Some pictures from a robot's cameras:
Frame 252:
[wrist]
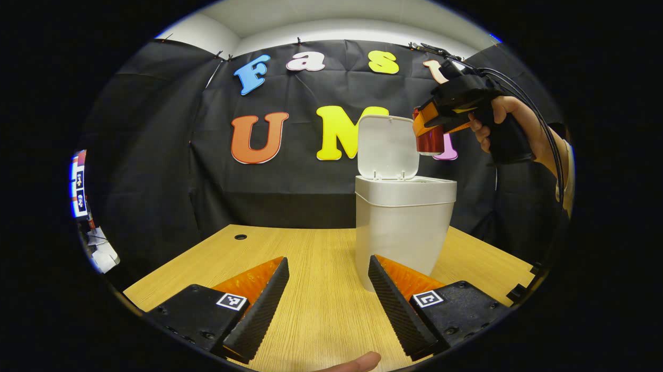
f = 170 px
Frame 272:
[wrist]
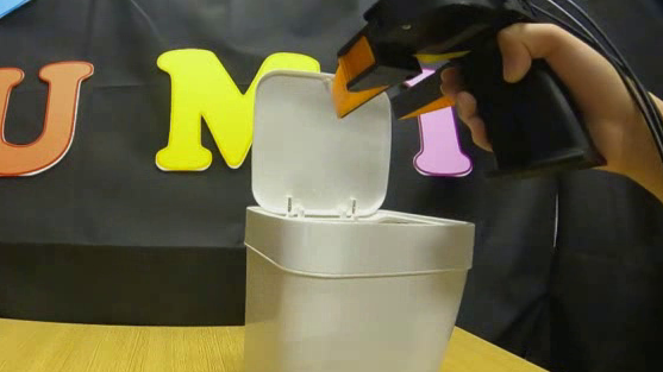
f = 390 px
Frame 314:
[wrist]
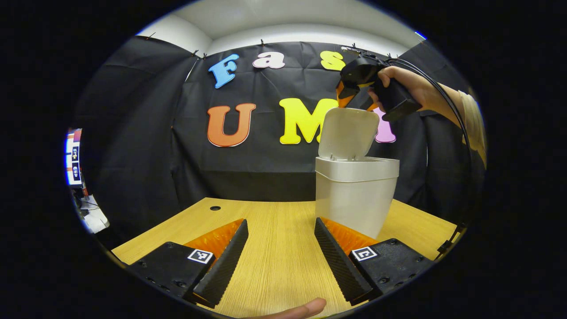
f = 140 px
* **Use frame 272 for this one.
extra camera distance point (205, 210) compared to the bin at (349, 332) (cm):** 39.9
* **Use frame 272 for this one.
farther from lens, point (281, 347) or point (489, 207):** point (489, 207)
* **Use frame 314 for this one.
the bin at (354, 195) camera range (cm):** 24.5
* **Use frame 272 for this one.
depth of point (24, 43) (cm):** 54.8
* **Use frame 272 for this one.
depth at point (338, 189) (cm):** 44.2
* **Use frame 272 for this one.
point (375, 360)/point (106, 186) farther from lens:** point (106, 186)
